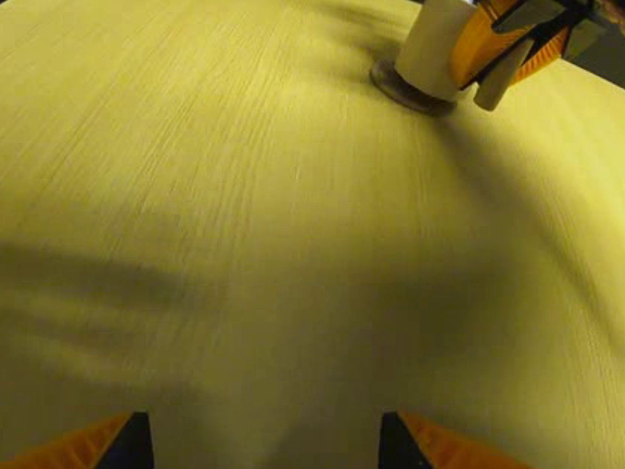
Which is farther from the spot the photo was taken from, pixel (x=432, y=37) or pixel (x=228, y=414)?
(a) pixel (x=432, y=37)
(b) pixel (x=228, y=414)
(a) pixel (x=432, y=37)
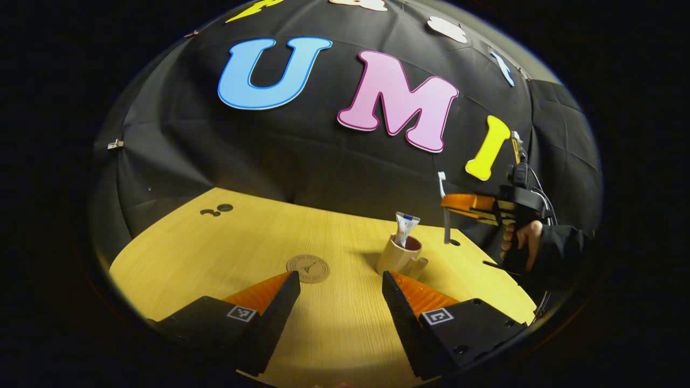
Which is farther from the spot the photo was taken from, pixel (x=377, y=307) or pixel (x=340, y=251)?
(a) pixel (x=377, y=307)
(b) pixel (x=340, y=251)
(b) pixel (x=340, y=251)
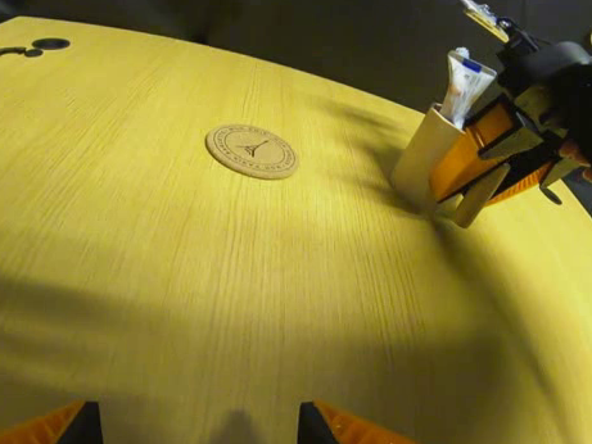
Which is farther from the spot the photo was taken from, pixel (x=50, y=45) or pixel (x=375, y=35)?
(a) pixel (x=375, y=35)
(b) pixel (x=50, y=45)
(a) pixel (x=375, y=35)
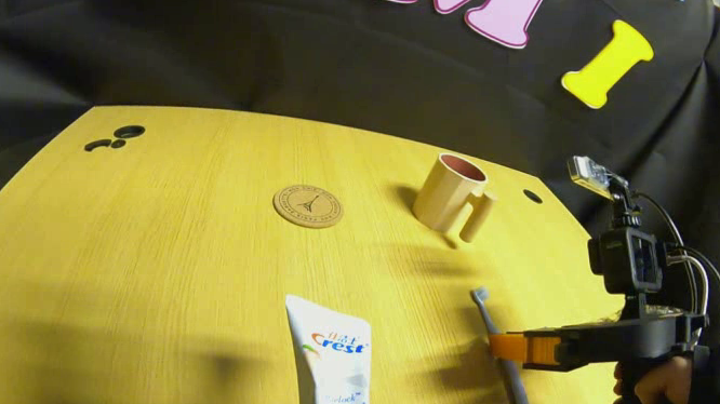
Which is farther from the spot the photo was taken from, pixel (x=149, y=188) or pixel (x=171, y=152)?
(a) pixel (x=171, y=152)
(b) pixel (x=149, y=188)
(a) pixel (x=171, y=152)
